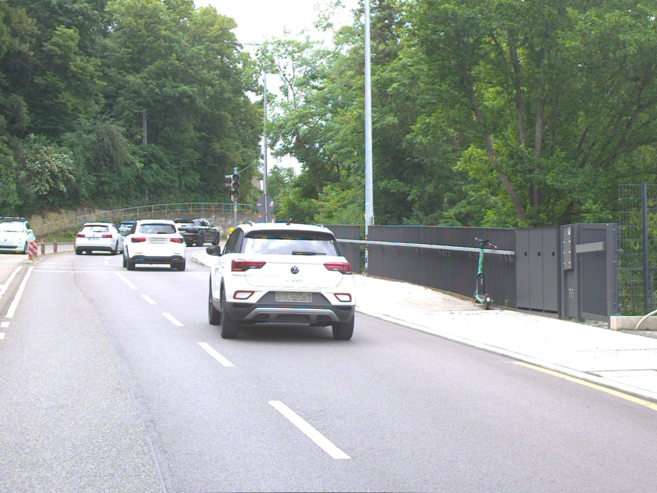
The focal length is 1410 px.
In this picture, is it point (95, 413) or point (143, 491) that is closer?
point (143, 491)

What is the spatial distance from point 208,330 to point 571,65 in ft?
29.2

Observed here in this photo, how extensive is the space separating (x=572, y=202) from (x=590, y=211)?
15.7 inches

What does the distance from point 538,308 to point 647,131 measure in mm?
4211

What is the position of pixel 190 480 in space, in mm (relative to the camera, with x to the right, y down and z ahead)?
(-830, 1392, 8431)

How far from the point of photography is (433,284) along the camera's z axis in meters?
31.3

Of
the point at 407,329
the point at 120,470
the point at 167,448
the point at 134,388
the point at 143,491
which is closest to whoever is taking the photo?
the point at 143,491

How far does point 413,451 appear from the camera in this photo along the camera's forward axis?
383 inches

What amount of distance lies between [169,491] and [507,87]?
21723 millimetres

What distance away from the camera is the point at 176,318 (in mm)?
22594

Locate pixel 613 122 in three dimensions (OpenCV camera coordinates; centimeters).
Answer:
(520, -225, 2573)

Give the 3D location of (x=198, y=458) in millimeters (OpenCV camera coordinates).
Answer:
(-844, 1373, 9157)

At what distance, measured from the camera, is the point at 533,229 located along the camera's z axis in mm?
26367

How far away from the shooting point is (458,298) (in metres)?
27.8

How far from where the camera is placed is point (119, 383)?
43.7 ft

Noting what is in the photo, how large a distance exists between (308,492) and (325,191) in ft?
199

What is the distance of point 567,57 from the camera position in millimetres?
25298

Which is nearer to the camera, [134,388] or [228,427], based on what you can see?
[228,427]

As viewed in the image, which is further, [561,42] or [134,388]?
[561,42]

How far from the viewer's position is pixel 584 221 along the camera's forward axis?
87.2 ft

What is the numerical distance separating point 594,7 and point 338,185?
149 ft

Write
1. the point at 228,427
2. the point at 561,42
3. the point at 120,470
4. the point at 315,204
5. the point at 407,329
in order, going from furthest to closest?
the point at 315,204
the point at 561,42
the point at 407,329
the point at 228,427
the point at 120,470

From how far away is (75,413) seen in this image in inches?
435
